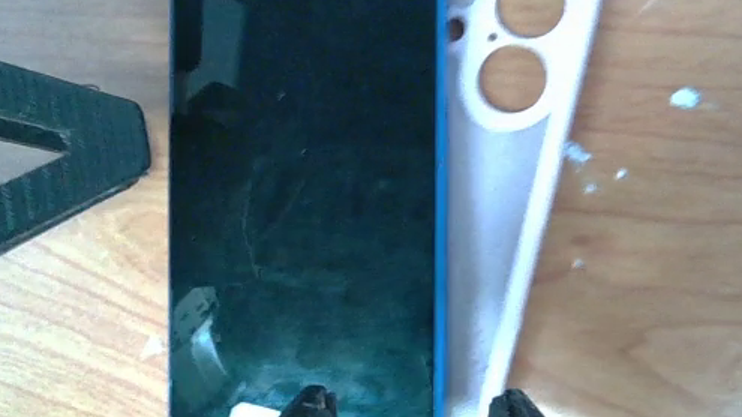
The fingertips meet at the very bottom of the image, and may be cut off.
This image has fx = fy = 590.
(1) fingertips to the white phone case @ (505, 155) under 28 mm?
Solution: no
